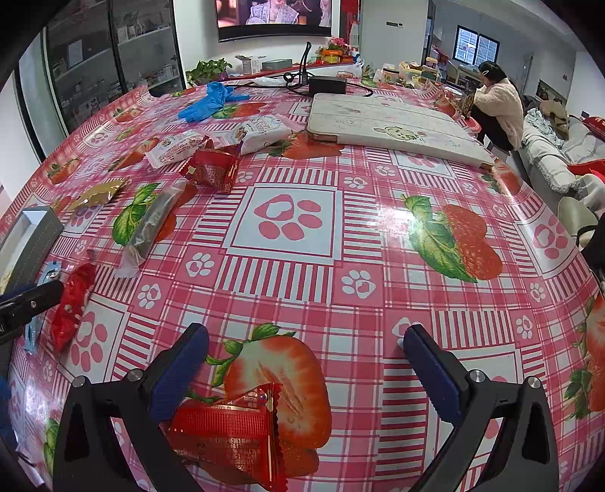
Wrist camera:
From this vantage point, how far off is point column 118, row 310? I need it in centimeters.
Answer:
around 11.7 centimeters
depth check: point column 260, row 234 beyond point column 398, row 150?
Answer:
no
Is point column 336, row 436 out past 12 centimeters from the camera?
Answer:
no
distance camera point column 402, row 204
I need it in centimeters.
Answer:
around 17.0 centimeters
the depth at point column 344, row 418? I need it in centimeters.
Answer:
around 8.9 centimeters
In this picture, how far from the camera is point column 392, row 395? I need it in centimeters.
Answer:
around 9.4 centimeters
Any idea how far point column 336, row 436 is from point column 398, row 150? I need it in centimeters.
Answer:
around 26.4 centimeters
